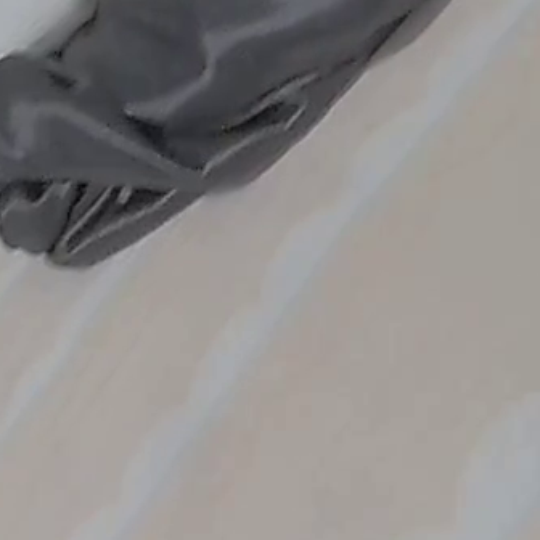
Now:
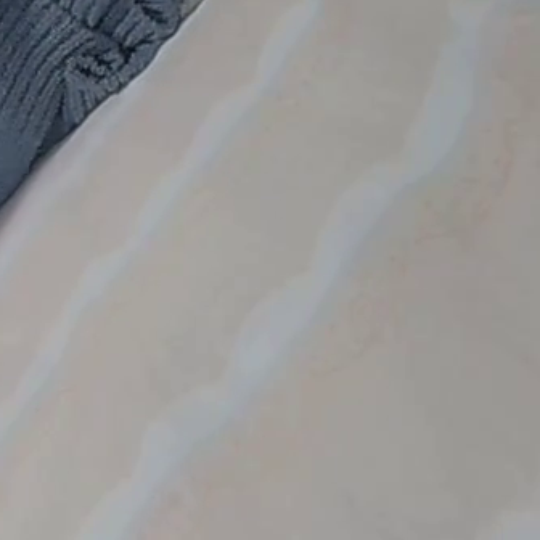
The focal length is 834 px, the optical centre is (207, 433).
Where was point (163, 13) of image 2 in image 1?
out of view
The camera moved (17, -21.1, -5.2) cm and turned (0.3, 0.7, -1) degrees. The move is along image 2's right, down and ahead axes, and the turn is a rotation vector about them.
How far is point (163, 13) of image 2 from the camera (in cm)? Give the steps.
In image 1: out of view, so can't triangulate
Depth by eye ≈ 27.0 cm
